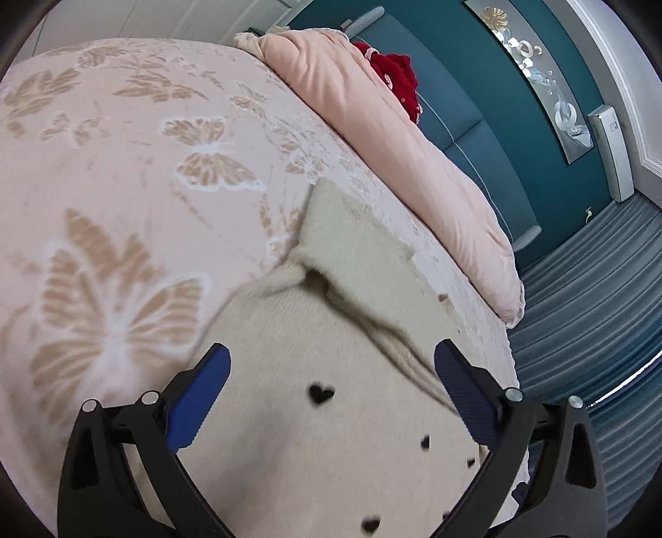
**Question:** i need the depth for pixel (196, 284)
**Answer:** 6.1 inches

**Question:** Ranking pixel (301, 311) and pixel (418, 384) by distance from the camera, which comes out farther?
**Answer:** pixel (418, 384)

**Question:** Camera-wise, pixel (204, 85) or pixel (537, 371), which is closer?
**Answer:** pixel (204, 85)

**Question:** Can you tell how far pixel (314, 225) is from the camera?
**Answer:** 10.3 inches

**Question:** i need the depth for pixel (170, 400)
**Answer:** 2.4 inches

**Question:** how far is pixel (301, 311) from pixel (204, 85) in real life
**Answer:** 13.8 inches

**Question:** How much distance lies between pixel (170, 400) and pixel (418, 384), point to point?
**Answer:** 10.9 inches

